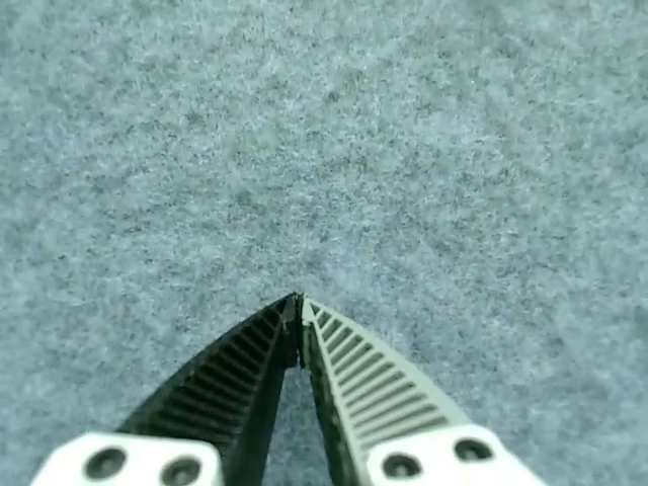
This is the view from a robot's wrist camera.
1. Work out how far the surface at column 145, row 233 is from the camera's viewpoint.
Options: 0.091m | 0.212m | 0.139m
0.139m
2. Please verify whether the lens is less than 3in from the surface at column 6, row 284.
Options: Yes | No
No
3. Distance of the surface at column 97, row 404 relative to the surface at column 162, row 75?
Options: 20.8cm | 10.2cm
10.2cm
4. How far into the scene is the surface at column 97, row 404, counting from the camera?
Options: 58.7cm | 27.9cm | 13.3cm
13.3cm
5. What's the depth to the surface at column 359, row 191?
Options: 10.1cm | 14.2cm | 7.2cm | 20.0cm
14.2cm
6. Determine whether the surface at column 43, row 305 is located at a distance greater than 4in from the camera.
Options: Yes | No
Yes
